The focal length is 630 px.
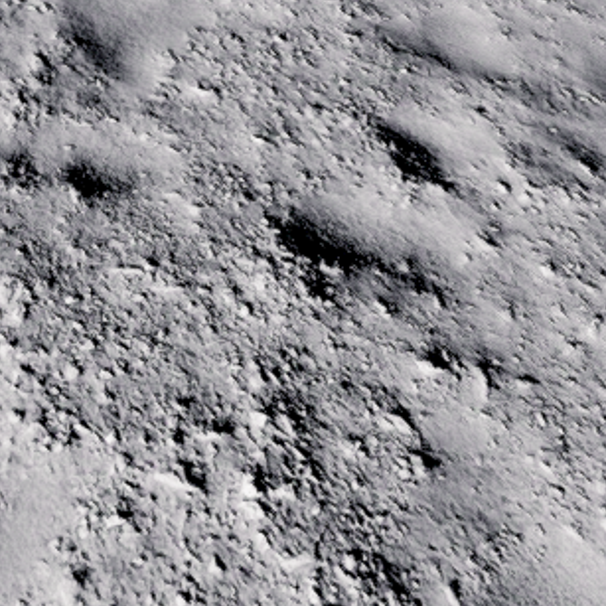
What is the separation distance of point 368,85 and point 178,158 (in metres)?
1.54

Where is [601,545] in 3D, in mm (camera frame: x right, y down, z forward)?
(1228, 982, 2814)

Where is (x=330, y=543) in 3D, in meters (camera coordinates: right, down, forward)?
(0.10, 0.93, 2.64)

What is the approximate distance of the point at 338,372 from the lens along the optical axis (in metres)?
3.08

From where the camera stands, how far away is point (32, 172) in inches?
137

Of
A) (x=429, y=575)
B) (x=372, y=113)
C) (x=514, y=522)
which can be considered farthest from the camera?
(x=372, y=113)

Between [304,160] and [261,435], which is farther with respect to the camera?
[304,160]

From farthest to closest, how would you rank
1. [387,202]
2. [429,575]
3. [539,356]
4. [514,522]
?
[387,202] → [539,356] → [514,522] → [429,575]

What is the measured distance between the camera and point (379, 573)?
8.56 ft

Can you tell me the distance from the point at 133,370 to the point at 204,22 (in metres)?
2.88

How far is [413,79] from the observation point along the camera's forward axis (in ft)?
14.7

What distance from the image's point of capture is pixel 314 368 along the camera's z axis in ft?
10.1

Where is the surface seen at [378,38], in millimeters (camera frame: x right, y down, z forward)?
(576, -2063, 4708)

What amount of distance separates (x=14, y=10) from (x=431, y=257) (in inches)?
134

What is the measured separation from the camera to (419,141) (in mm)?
4140

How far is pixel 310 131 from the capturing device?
4036mm

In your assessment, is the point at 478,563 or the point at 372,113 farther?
the point at 372,113

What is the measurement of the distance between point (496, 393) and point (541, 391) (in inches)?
9.4

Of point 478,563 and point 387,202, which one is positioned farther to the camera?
point 387,202

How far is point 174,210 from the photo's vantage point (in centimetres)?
349

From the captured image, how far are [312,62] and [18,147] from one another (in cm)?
212

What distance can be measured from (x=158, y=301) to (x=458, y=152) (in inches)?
88.2

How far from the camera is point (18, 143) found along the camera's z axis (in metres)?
3.60
